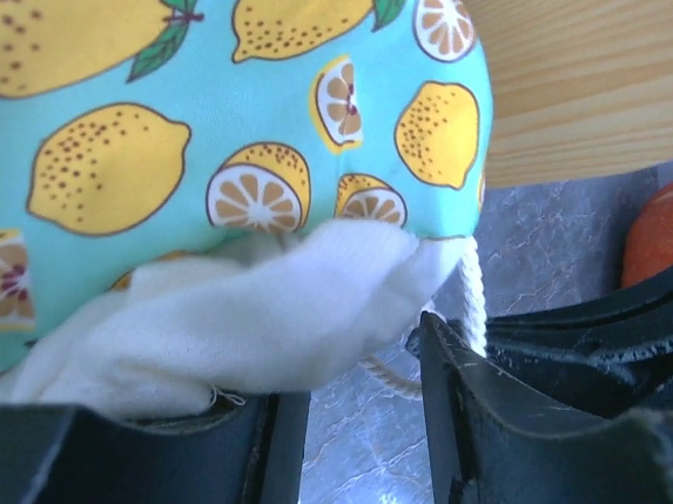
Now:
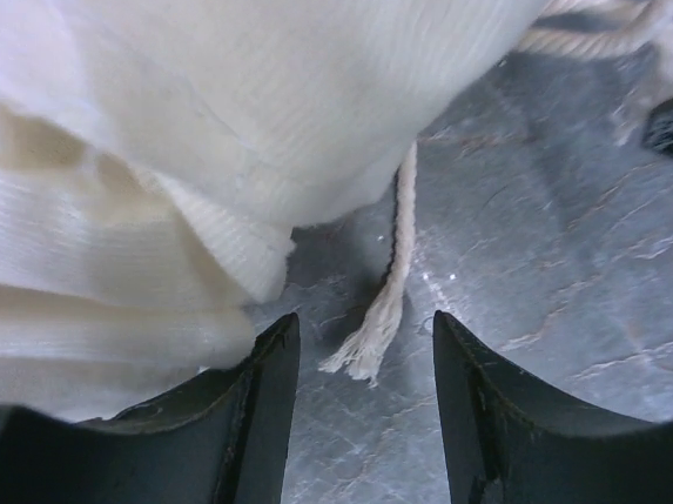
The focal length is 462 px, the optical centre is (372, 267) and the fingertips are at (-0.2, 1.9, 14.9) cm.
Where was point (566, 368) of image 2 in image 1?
[332, 483]
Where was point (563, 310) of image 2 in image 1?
[333, 440]
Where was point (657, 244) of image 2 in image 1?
[395, 387]
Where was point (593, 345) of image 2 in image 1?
[351, 464]
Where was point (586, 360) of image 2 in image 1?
[345, 475]
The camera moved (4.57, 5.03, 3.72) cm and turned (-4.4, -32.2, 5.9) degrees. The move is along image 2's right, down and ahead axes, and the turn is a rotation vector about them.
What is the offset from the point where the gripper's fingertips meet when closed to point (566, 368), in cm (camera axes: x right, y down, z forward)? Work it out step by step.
Same point in image 1: (332, 483)
Lens distortion: small
Without the rotation = (332, 483) rotated by (4.4, 32.2, -5.9) degrees = (631, 455)
Disparity in y = 455 - 368 = 87 px
Pixels from centre = 455 - 267 = 188 px
Depth = (focal length · move down - pixels from centre · move ahead) / disparity = (462 · 5.03 - 188 · 3.72) / 87 = (2323.86 - 699.36) / 87 = 1624.5 / 87 = 18.7 cm
Right of the camera = (x - centre x) · depth / focal length = (566 - 372) · 18.7 / 462 = 7.9 cm
Down from the camera = (y - centre y) · depth / focal length = (368 - 267) · 18.7 / 462 = 4.1 cm
Offset = (right, down, depth) - fingertips = (7.9, 4.1, 18.7) - (-0.2, 1.9, 14.9) = (8.1, 2.2, 3.8) cm
Would the fingertips close on that exact spot? no
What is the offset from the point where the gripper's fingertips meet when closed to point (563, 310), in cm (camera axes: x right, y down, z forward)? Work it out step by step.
Same point in image 1: (333, 440)
Lens distortion: small
Without the rotation = (333, 440) rotated by (4.4, 32.2, -5.9) degrees = (628, 408)
Disparity in y = 408 - 310 = 98 px
Pixels from centre = 408 - 267 = 141 px
Depth = (focal length · move down - pixels from centre · move ahead) / disparity = (462 · 5.03 - 141 · 3.72) / 98 = (2323.86 - 524.52) / 98 = 1799.34 / 98 = 18.4 cm
Right of the camera = (x - centre x) · depth / focal length = (563 - 372) · 18.4 / 462 = 7.6 cm
Down from the camera = (y - centre y) · depth / focal length = (310 - 267) · 18.4 / 462 = 1.7 cm
Offset = (right, down, depth) - fingertips = (7.6, 1.7, 18.4) - (-0.2, 1.9, 14.9) = (7.8, -0.2, 3.5) cm
Would the fingertips close on that exact spot? no
